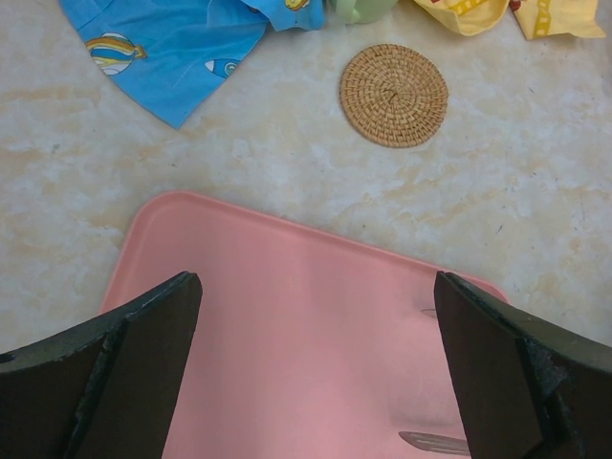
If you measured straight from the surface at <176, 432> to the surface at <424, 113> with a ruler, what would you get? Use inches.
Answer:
They're about 12.6in apart.
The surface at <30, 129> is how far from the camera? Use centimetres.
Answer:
Roughly 32.1cm.
